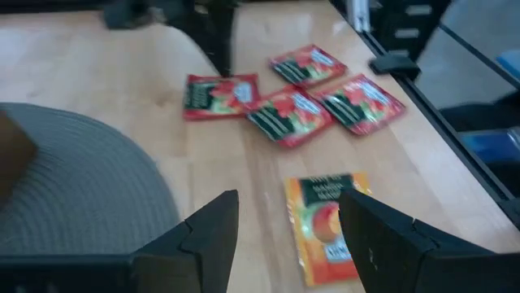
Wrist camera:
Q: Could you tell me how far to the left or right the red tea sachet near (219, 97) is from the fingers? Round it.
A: left by 5 centimetres
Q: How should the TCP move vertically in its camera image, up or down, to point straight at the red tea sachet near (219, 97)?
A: up
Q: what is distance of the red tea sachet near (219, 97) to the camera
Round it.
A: about 26 centimetres
